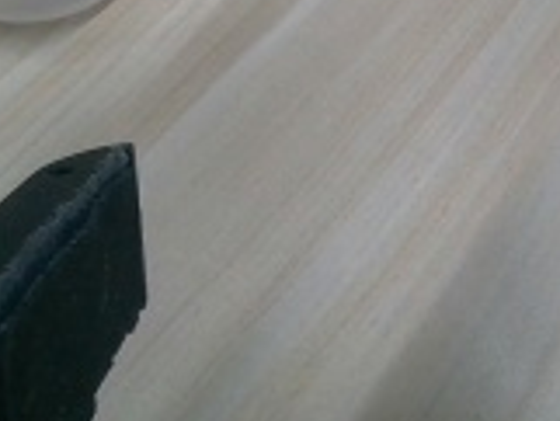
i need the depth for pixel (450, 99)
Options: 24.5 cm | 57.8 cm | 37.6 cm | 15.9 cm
15.9 cm

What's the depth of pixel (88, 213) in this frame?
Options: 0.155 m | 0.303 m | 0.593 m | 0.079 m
0.079 m

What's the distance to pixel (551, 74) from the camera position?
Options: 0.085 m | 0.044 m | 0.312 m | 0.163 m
0.163 m

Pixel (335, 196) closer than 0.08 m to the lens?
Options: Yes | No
No

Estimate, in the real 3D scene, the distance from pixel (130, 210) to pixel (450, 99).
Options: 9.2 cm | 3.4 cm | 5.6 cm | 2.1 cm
9.2 cm

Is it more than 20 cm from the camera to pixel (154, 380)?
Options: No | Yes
No

